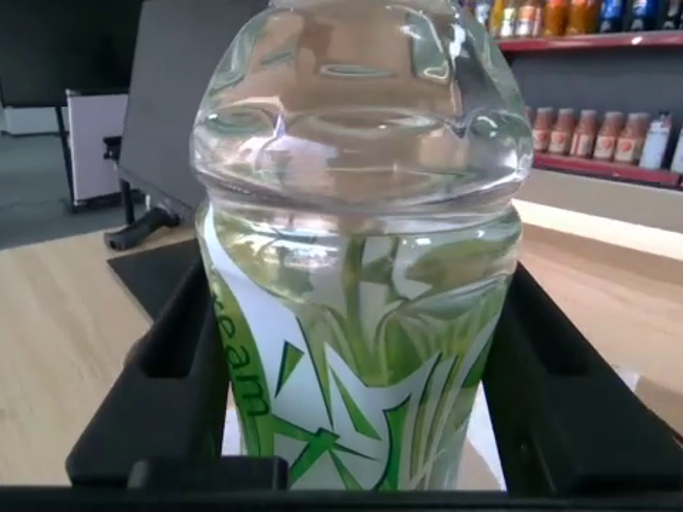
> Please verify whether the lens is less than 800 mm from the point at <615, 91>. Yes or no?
No.
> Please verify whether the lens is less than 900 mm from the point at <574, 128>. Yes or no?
No.
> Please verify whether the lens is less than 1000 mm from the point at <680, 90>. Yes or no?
No.
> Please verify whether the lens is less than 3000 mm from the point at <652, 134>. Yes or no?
Yes.
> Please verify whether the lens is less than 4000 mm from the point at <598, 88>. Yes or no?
Yes.
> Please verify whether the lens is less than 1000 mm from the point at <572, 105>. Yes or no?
No.
